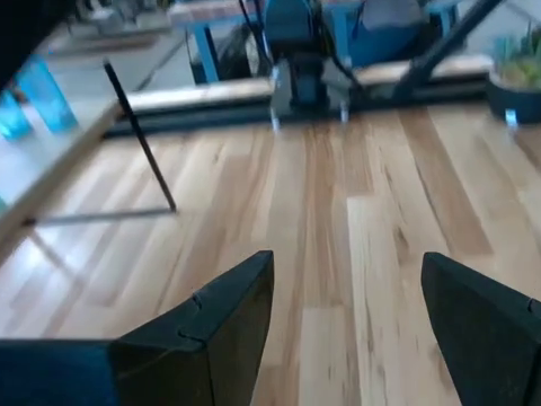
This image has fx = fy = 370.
Assuming identical actual sizes, which would cover fewer pixels: the bottle seen at (37, 82) or the potted plant?
The potted plant
If I stand where the camera is, which way do I move my hand to go from the bottle seen at (37, 82) to the potted plant, right or left?
Right
With a depth crop keeping only points closer than some threshold, which of the potted plant or the bottle seen at (37, 82) could be kept while the other is removed?
The bottle
If you nudge a selection box from the bottle seen at (37, 82) to the potted plant on this image using arrow keys, do you press right or left?
Right
